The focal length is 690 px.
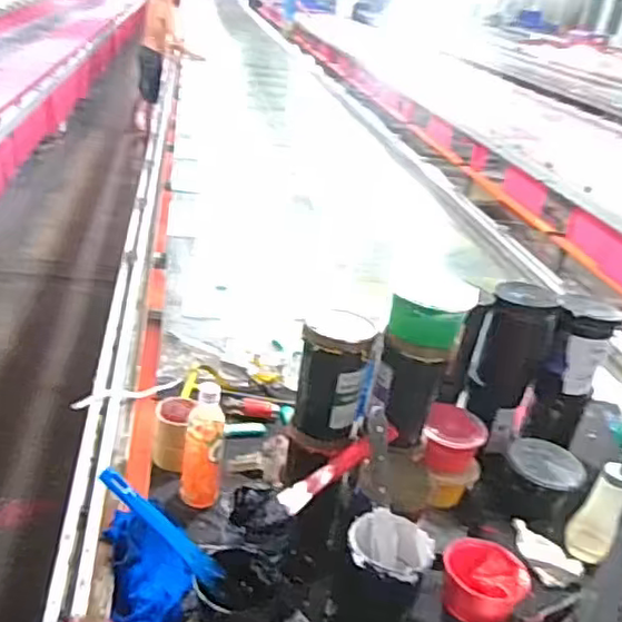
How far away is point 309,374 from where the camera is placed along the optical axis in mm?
1022

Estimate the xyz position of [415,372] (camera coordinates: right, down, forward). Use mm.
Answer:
(148, 95, 1034)

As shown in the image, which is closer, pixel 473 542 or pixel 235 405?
pixel 473 542

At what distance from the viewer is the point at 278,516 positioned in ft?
3.417

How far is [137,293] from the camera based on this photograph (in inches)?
69.81

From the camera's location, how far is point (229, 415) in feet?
4.355

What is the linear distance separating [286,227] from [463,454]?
6.065ft

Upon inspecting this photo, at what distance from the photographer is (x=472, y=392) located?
4.325ft

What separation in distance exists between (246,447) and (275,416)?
14.6cm

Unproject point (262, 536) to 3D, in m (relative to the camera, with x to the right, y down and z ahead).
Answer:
(-0.078, 0.345, 1.021)

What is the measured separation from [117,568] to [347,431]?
0.400 meters

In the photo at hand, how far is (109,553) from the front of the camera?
38.81 inches

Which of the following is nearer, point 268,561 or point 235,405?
point 268,561

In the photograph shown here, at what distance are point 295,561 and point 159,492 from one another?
0.271 meters

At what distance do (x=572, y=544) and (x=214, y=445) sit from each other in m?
0.602

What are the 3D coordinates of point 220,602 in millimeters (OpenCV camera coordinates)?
(-121, 387, 880)

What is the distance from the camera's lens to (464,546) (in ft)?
3.364

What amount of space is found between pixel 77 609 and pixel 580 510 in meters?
0.795

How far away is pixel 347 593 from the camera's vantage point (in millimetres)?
953

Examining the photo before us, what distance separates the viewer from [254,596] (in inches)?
36.02
